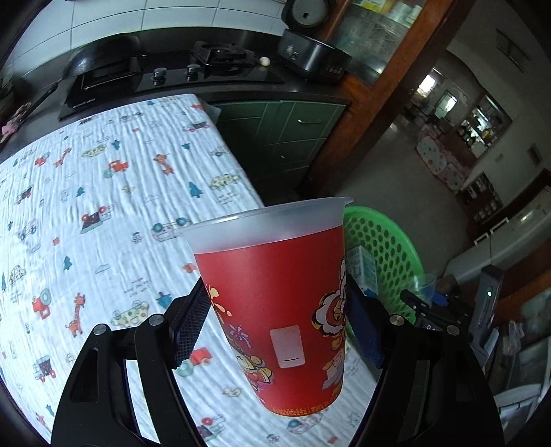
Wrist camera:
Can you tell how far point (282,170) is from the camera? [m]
approximately 1.07 meters
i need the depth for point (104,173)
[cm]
approximately 24 centimeters
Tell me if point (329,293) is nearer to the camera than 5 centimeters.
no
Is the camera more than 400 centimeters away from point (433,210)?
no
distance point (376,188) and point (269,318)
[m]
approximately 2.08 meters
